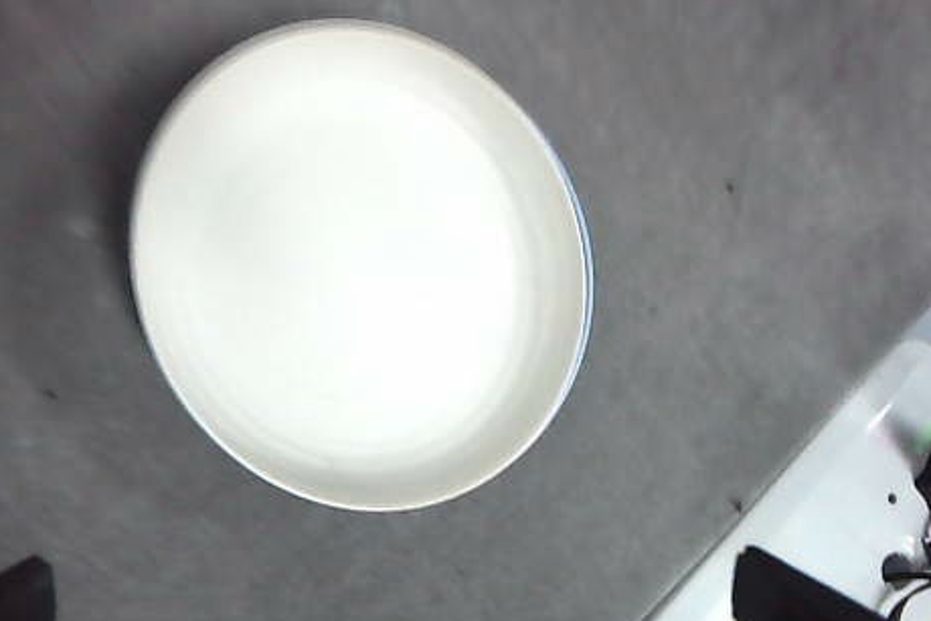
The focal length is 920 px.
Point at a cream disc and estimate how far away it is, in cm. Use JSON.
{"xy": [361, 261], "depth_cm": 40.5}
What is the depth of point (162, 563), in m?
0.378
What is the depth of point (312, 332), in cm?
39.6
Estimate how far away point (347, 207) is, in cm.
40.4
